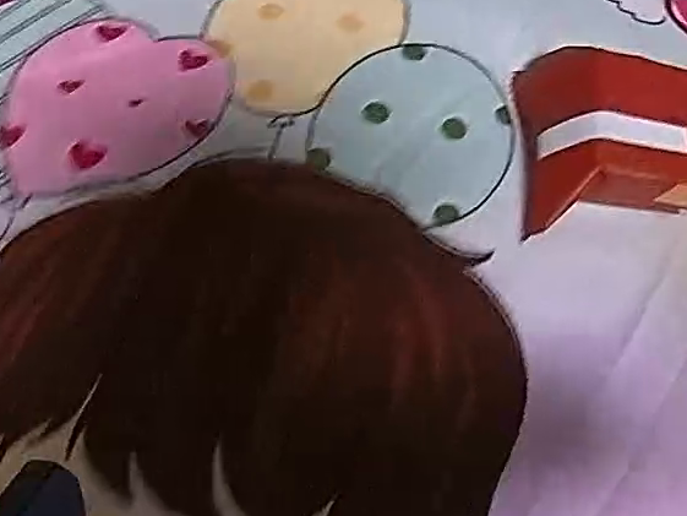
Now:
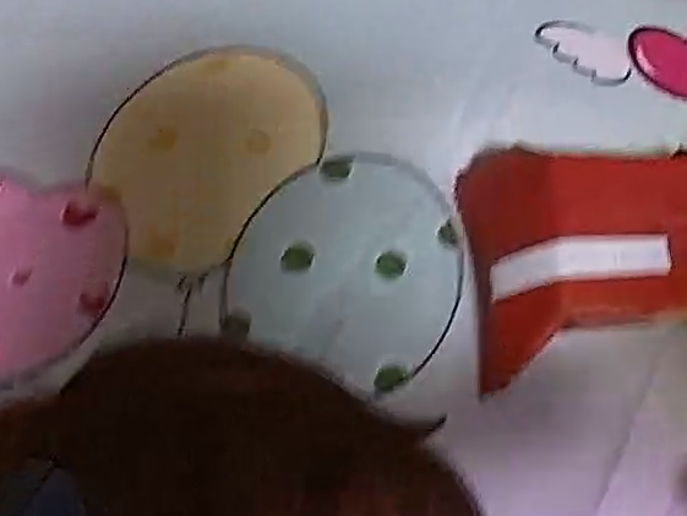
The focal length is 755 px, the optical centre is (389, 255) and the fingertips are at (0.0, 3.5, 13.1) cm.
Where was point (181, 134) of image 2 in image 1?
[286, 9]
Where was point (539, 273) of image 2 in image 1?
[578, 135]
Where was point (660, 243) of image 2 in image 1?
[683, 136]
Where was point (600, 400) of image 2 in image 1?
[626, 263]
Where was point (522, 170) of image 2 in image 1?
[569, 63]
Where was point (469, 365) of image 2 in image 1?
[514, 214]
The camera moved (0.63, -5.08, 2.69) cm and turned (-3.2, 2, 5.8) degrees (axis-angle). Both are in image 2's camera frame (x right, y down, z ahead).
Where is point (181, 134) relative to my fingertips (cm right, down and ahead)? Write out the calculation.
In image 1: (286, 9)
Lens distortion: small
Corrected for the turn = (286, 9) rotated by (3.2, -2, -5.8) degrees = (230, -27)
Parallax in y = -27 - 134 = -161 px
Pixels from centre = -27 - 255 = -282 px
Depth = (focal length * move down - pixels from centre * move ahead) / parallax = (755 * (-5.08) - (-282) * 2.69) / (-161) = (-3835.4 - (-758.58)) / (-161) = -3076.82 / (-161) = 19.1 cm
Right of the camera: about -5.4 cm
Down from the camera: about -3.2 cm
From the fingertips = (right, down, depth) - fingertips = (-5.4, -3.2, 19.1) - (0.0, 3.5, 13.1) = (-5.4, -6.7, 6.0) cm
Would the fingertips close on that exact spot? no
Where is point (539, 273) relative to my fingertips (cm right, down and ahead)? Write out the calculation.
In image 1: (578, 135)
Lens distortion: small
Corrected for the turn = (578, 135) rotated by (3.2, -2, -5.8) degrees = (537, 75)
Parallax in y = 75 - 273 = -198 px
Pixels from centre = 75 - 255 = -180 px
Depth = (focal length * move down - pixels from centre * move ahead) / parallax = (755 * (-5.08) - (-180) * 2.69) / (-198) = (-3835.4 - (-484.2)) / (-198) = -3351.2 / (-198) = 16.9 cm
Right of the camera = (x - centre x) * depth / focal length = (539 - 389) * 16.9 / 755 = 3.4 cm
Down from the camera = (y - centre y) * depth / focal length = (273 - 255) * 16.9 / 755 = 0.4 cm
From the fingertips = (right, down, depth) - fingertips = (3.4, 0.4, 16.9) - (0.0, 3.5, 13.1) = (3.4, -3.1, 3.8) cm
Would the fingertips close on that exact spot? no
